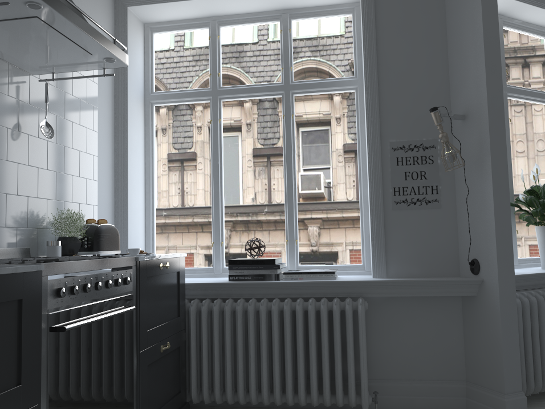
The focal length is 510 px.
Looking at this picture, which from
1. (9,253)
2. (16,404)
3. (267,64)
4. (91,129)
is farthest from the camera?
(267,64)

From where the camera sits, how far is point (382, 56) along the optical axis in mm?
3418

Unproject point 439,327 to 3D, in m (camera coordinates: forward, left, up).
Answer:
(3.24, -1.07, -0.79)

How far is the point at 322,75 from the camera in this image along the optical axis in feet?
12.6

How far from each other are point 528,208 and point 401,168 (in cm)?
127

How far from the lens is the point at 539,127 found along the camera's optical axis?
424 centimetres

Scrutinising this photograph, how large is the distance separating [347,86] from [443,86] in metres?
0.73

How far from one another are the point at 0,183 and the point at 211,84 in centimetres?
188

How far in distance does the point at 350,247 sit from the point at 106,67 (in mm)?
2065

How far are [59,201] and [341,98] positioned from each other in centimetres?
210

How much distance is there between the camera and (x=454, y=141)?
3.29 meters

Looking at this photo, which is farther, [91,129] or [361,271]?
[361,271]

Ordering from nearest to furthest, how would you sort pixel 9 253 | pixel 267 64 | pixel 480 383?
pixel 9 253
pixel 480 383
pixel 267 64

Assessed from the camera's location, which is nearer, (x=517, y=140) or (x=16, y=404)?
(x=16, y=404)

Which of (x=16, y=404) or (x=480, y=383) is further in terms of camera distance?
(x=480, y=383)

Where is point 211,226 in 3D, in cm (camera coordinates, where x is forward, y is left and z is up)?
(391, 47, -17)

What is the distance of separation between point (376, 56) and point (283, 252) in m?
1.55

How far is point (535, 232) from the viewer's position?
411 cm

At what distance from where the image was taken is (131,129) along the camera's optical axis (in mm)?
3780

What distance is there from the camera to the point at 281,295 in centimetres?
330

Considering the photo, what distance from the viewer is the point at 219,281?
3417 mm

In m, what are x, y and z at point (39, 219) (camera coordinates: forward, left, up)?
(2.79, 1.28, -0.08)

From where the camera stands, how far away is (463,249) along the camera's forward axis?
3.21 meters
